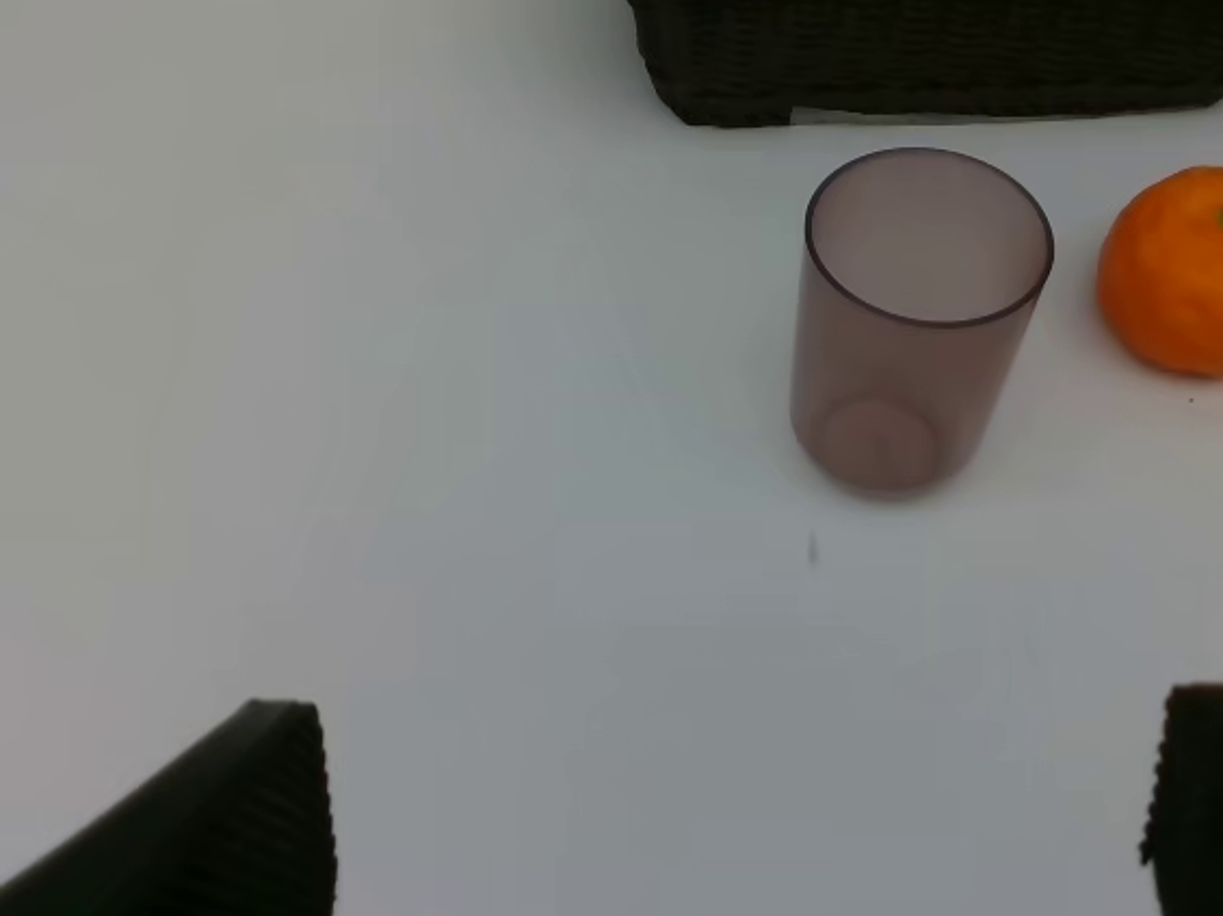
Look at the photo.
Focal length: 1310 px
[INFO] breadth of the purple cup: 7 cm
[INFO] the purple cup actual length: 11 cm
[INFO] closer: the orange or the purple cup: The purple cup
